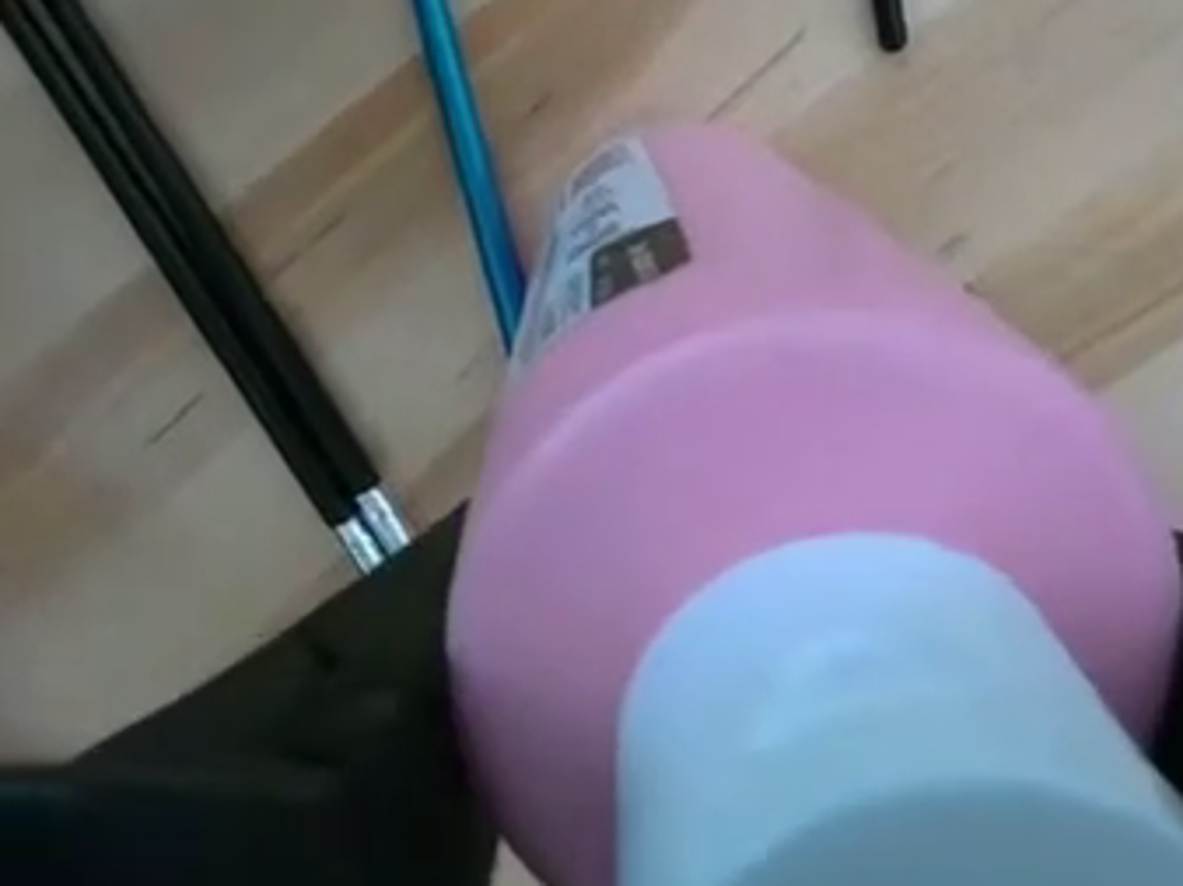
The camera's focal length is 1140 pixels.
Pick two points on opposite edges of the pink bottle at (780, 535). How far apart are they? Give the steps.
Real size ≈ 4.7 cm
Endpoints: (466, 538), (1166, 532)
Apparent size = √((1166 − 466)² + (538 − 532)²) = 700 px
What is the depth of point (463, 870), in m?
0.08
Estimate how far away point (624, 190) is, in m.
0.14
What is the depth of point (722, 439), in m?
0.07
